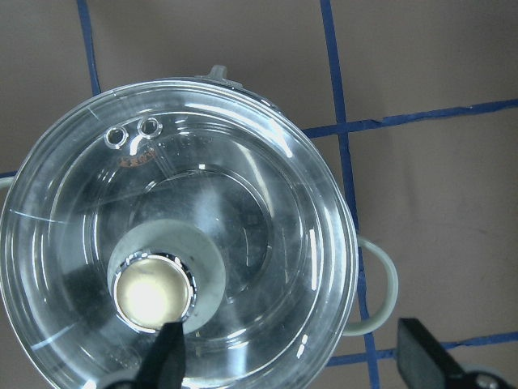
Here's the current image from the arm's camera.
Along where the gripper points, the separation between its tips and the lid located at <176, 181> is 19 centimeters.
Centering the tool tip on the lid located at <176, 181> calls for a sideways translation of 9 centimeters left.
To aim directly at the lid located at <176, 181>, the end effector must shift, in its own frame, up.
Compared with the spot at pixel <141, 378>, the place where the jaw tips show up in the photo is higher.
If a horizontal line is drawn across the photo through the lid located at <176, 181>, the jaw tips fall below it.
